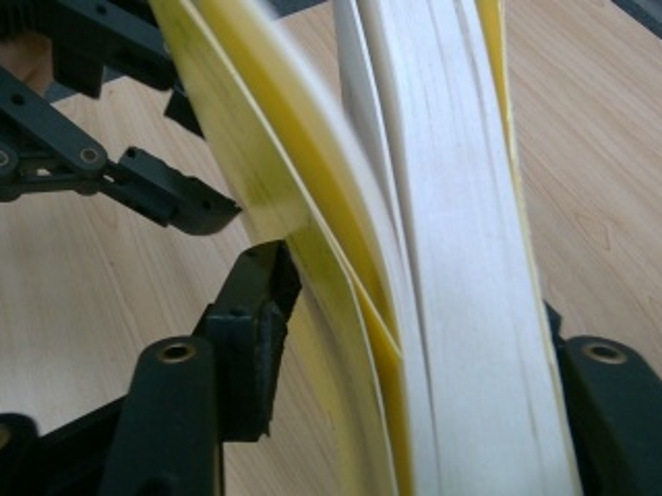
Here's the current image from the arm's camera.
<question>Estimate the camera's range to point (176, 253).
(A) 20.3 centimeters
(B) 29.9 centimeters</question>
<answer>(B) 29.9 centimeters</answer>
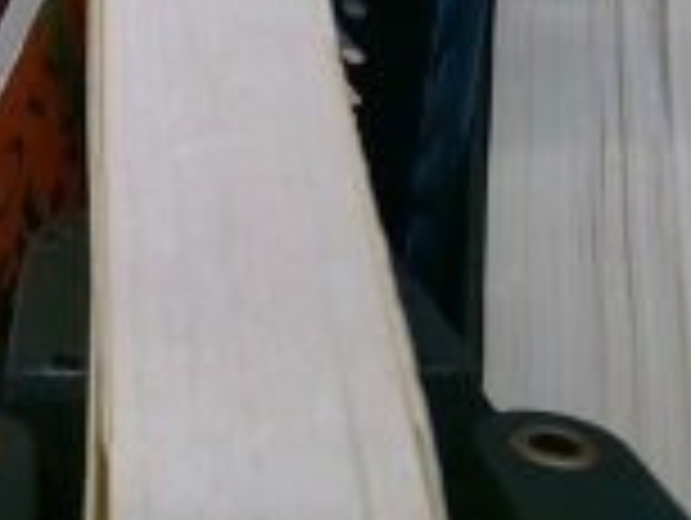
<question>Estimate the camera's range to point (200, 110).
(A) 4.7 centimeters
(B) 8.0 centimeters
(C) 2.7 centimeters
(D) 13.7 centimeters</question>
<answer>(B) 8.0 centimeters</answer>
